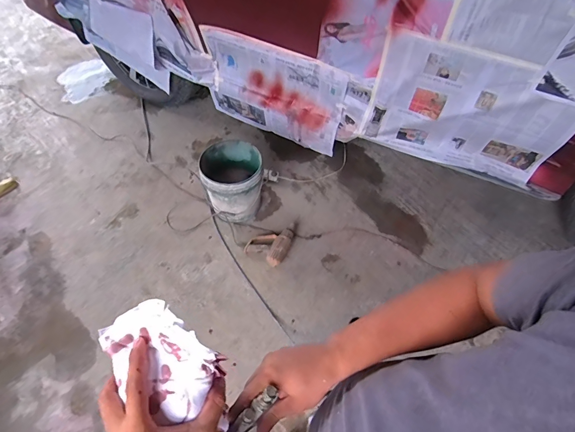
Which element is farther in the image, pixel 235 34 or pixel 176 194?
pixel 176 194

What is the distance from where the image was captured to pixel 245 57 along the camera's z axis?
1805 millimetres

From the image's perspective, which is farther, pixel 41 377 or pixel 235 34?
pixel 235 34

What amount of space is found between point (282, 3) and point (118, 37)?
1.100 m

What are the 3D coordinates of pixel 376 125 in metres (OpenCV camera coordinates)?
(0.448, -0.455, 1.724)

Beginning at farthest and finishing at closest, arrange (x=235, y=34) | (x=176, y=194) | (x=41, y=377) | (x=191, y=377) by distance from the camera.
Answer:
(x=176, y=194), (x=235, y=34), (x=41, y=377), (x=191, y=377)

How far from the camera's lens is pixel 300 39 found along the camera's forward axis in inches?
62.94

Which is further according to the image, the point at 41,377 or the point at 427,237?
the point at 427,237

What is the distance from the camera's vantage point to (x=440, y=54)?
1.375 metres

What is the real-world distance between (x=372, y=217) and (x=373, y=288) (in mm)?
434

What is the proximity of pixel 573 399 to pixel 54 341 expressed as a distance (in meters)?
1.822

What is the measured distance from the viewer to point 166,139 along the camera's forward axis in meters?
2.423

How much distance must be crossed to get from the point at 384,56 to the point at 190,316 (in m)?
1.389

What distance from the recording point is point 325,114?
1.819 m

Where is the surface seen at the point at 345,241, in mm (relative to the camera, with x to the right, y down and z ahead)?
(309, 133, 1820)

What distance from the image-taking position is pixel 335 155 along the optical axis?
2.130 meters

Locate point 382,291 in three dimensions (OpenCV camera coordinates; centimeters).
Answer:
(45.9, 36.5, 166.7)

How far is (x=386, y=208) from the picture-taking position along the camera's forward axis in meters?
1.985

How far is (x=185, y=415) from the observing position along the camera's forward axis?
33.9 centimetres

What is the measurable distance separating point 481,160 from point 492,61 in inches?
20.09

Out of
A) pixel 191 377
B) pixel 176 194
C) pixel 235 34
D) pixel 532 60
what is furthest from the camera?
pixel 176 194

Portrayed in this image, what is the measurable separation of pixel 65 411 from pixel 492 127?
7.017 feet

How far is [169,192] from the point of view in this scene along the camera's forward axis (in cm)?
198.2
